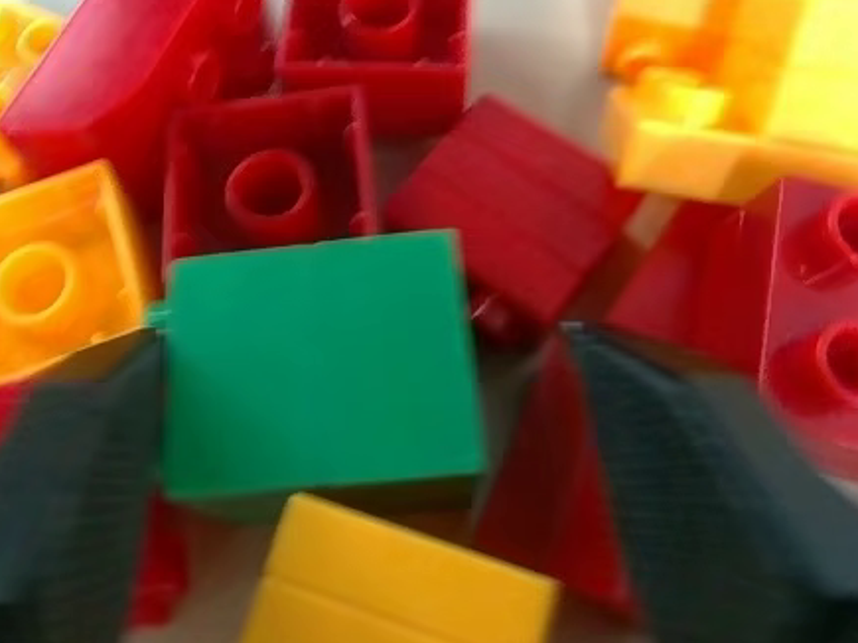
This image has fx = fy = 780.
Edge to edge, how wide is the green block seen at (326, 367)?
approx. 3.7 cm
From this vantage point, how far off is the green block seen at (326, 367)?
approx. 9.4 cm
